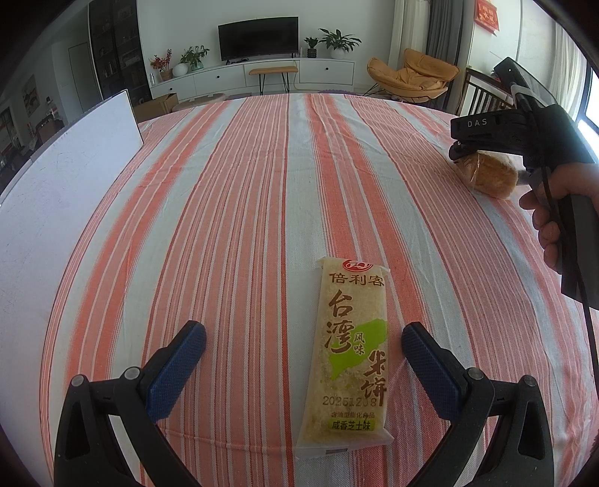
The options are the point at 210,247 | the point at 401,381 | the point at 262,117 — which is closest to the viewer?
the point at 401,381

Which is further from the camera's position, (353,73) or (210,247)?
(353,73)

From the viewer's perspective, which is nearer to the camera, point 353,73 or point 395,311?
point 395,311

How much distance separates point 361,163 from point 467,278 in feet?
0.46

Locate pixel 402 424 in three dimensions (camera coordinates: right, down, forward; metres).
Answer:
(0.048, 0.080, 0.082)

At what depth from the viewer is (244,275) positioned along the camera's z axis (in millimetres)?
132

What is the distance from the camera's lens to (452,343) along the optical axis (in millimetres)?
104

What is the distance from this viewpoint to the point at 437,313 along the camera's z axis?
4.55 inches

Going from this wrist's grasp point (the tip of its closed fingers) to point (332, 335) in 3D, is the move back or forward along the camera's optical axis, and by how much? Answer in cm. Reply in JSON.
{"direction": "back", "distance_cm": 3.5}

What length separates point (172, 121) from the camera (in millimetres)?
313

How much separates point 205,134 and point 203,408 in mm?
305

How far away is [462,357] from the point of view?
98 mm

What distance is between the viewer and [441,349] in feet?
0.25

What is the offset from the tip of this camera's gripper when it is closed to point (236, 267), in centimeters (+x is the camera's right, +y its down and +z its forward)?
(-4.0, -2.8, 0.5)

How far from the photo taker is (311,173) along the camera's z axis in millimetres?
192

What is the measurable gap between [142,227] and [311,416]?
0.18 meters

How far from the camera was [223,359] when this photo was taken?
0.10 m

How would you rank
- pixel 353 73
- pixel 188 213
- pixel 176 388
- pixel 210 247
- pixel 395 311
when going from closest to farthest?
pixel 176 388
pixel 395 311
pixel 210 247
pixel 188 213
pixel 353 73

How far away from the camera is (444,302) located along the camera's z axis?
0.12m

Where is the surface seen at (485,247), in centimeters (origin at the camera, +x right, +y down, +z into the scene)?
(15.0, -0.8, 14.4)

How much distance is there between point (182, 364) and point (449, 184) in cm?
25.7

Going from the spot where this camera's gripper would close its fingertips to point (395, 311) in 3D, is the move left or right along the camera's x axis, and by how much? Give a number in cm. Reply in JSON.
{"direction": "right", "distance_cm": 5.2}

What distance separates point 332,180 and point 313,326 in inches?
4.91

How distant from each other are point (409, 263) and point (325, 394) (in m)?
0.10

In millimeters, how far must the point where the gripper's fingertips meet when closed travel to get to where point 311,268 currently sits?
29

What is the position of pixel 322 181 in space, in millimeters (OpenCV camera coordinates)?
(17, -63, 185)

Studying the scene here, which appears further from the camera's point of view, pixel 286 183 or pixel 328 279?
pixel 286 183
